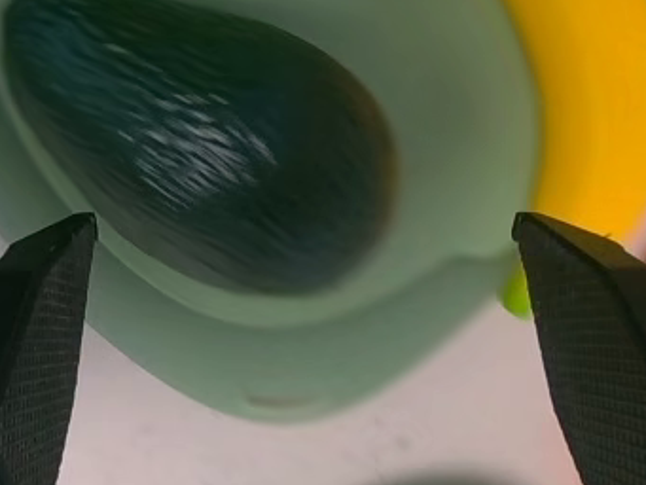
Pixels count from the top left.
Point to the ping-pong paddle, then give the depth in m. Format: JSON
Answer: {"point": null, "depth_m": null}
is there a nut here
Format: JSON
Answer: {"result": false}
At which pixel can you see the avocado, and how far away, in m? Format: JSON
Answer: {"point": [196, 135], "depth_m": 0.164}
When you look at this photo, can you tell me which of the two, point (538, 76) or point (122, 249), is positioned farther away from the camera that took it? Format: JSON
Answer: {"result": "point (538, 76)"}
